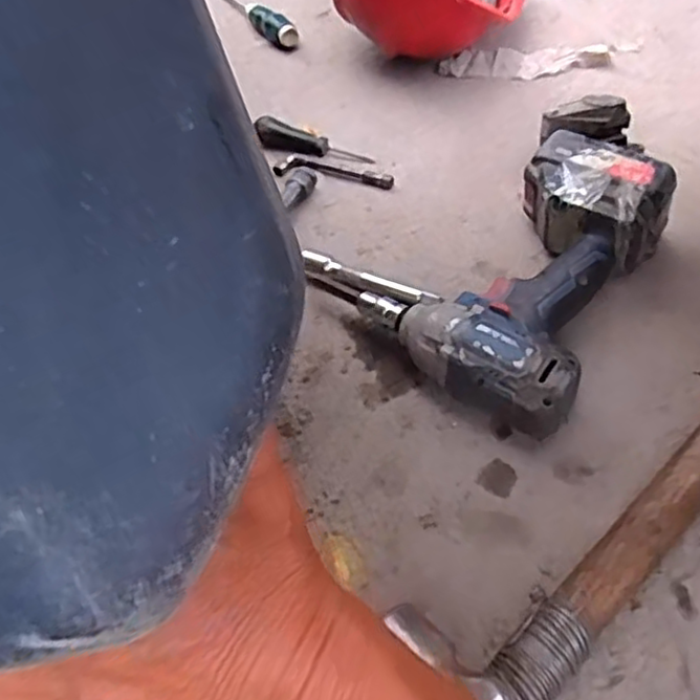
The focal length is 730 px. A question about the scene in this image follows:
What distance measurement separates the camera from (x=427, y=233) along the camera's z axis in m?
0.64

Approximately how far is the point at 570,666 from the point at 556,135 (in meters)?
0.39

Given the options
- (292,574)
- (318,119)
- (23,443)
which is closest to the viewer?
(23,443)

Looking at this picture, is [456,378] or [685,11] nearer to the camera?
[456,378]

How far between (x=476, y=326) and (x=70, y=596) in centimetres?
39.1

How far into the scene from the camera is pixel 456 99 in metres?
0.76

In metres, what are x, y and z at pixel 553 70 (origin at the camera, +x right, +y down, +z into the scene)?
(0.227, -0.310, 0.763)

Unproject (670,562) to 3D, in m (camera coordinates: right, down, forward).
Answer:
(0.196, 0.128, 0.436)

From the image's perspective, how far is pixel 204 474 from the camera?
139 millimetres

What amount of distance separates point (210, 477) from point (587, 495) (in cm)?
38.4

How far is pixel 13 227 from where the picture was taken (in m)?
0.12

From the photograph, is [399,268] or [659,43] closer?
[399,268]

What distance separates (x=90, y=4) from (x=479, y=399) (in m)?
0.43

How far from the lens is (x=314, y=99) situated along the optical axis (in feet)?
2.55

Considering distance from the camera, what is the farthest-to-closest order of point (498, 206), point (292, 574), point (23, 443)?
point (498, 206)
point (292, 574)
point (23, 443)

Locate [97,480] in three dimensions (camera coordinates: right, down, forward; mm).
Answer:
(-40, 21, 127)

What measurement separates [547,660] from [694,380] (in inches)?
9.32

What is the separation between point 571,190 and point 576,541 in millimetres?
260

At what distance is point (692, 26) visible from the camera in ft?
2.61

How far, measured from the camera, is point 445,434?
1.682ft

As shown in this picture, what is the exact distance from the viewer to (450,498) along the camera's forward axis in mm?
481

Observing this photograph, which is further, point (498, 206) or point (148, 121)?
point (498, 206)

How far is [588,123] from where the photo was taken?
24.02 inches
